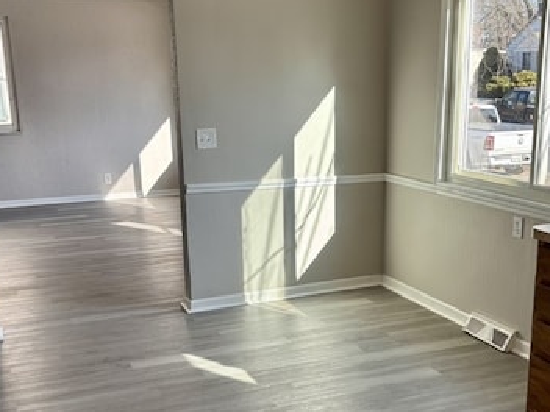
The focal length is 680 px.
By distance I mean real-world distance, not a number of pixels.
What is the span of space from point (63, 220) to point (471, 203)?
499cm

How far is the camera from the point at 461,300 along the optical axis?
431 centimetres

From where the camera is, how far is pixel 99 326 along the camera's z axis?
4.37 metres

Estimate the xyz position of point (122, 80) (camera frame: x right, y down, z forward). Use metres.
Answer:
(-1.91, -1.56, 8.76)

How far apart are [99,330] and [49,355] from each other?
436mm

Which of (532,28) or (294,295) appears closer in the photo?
(532,28)

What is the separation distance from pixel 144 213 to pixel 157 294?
123 inches

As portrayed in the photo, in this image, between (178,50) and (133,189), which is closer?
(178,50)

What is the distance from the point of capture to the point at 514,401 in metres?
3.24

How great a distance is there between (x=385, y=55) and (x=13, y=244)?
398cm

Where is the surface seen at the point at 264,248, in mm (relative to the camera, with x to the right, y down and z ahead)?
(-72, 308, 4814)

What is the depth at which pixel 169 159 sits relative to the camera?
9173 mm

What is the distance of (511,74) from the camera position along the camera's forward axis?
3.96m

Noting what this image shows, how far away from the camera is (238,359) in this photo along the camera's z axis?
3.81m

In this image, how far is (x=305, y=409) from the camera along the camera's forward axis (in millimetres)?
3196

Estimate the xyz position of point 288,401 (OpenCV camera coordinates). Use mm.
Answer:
(65, 965, 3279)

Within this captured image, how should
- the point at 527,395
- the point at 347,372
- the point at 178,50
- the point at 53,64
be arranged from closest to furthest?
the point at 527,395, the point at 347,372, the point at 178,50, the point at 53,64

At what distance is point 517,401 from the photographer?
3239 mm

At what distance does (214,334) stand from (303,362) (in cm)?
71

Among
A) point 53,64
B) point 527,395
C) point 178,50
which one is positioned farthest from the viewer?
point 53,64

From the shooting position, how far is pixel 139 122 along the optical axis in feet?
29.2

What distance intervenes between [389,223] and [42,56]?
17.2 feet
